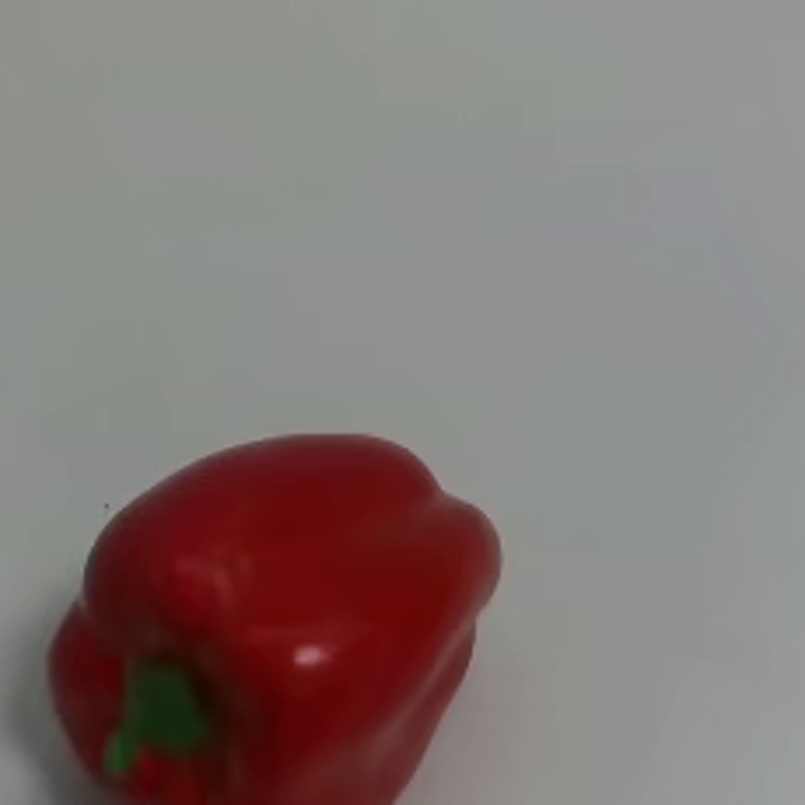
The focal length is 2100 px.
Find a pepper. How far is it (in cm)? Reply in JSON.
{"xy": [278, 652], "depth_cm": 37.2}
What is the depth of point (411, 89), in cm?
58.8
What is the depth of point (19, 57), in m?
0.595
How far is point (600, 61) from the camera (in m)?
0.597
